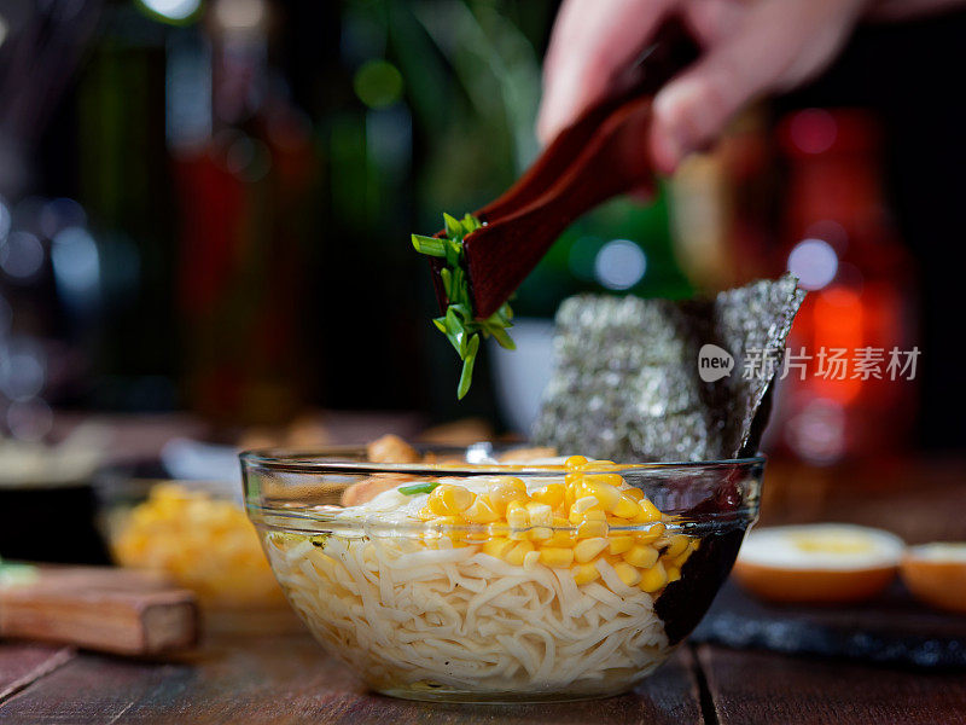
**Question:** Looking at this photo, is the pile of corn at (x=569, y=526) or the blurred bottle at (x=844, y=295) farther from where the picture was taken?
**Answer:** blurred bottle

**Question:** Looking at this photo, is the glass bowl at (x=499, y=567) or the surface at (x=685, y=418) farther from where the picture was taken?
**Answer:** surface at (x=685, y=418)

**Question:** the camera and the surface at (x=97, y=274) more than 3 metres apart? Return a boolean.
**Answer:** false

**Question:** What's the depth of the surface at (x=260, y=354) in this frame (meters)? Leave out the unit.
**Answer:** 1.208

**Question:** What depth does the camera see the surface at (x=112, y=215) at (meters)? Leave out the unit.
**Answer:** 1.332

